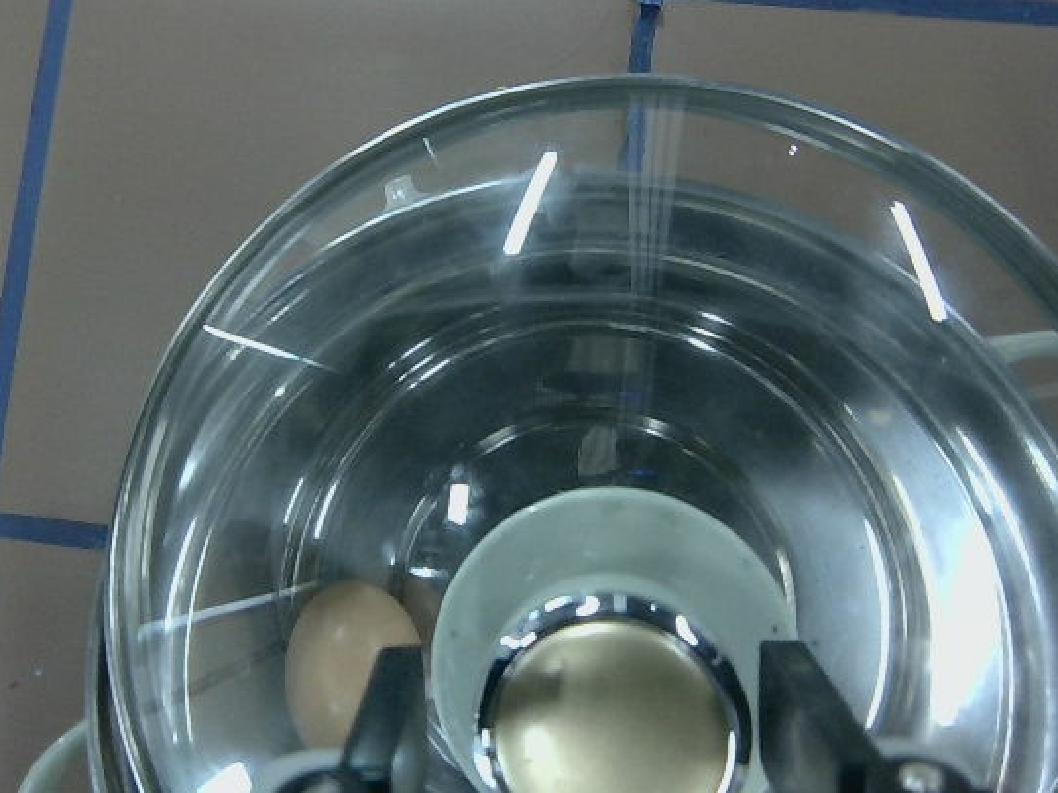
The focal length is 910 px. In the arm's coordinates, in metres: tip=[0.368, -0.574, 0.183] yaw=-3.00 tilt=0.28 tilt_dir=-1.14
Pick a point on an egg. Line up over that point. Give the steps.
Egg: at (352, 620)
Going straight down, the gripper lands at: (588, 689)
Error right in the picture ≈ -0.070 m
Error up in the picture ≈ 0.000 m
Picture right, in the arm's axes = (cos(yaw), sin(yaw)) = (cos(-3.00), sin(-3.00)) = (-0.990, -0.141)
Picture up, in the arm's axes = (-sin(yaw), cos(yaw)) = (0.141, -0.990)
Move = error right × picture right + error up × picture up = -0.070 × (-0.990, -0.141) + 0.000 × (0.141, -0.990) = (0.069, 0.010) m
New position = tip + move = (0.368, -0.574) + (0.069, 0.010) = (0.437, -0.564) m
Length of the move = √(0.069² + 0.010²) = 0.070 m
Lined up to begin with (within 0.02 m)? 0.070 ≥ 0.02, so no
